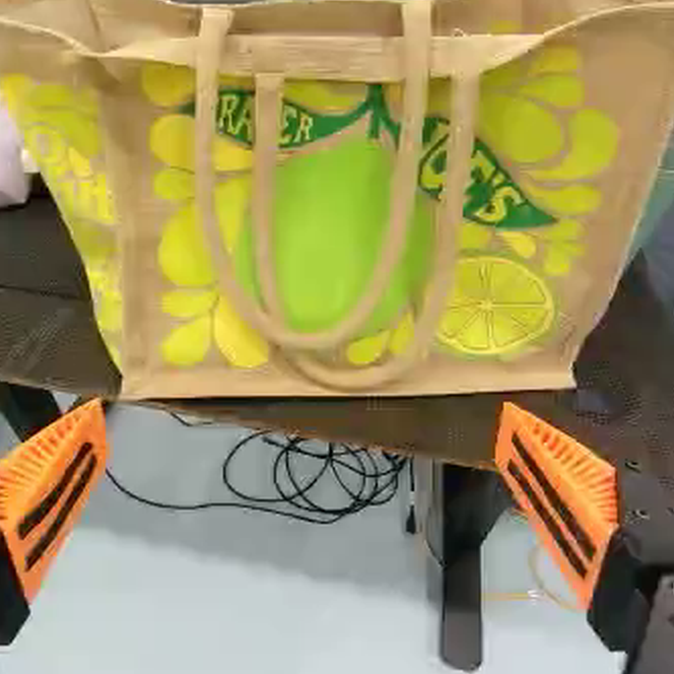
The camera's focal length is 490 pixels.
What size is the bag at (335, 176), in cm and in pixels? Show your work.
Physical span: about 47.4 cm
Endpoints: (58, 201), (665, 147)
Apparent span = sqrt((665 - 58)^2 + (201 - 147)^2) = 609 px
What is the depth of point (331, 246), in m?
0.437
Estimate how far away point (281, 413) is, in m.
0.460
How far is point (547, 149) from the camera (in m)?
0.362
